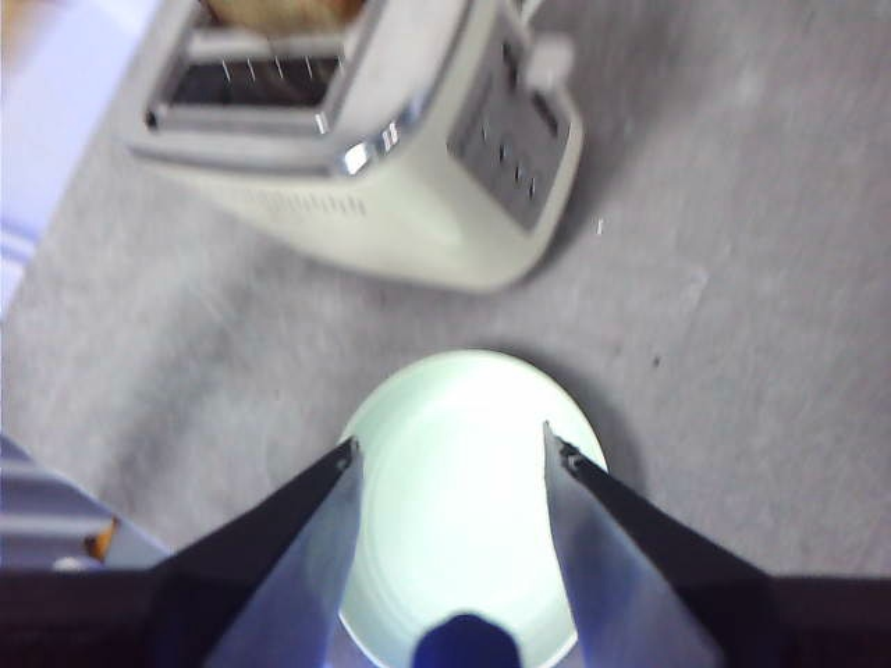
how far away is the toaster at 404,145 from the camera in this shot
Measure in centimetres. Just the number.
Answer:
28.9
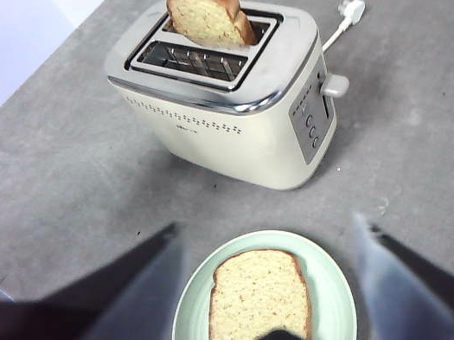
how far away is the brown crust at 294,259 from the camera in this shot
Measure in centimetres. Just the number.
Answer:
45.1
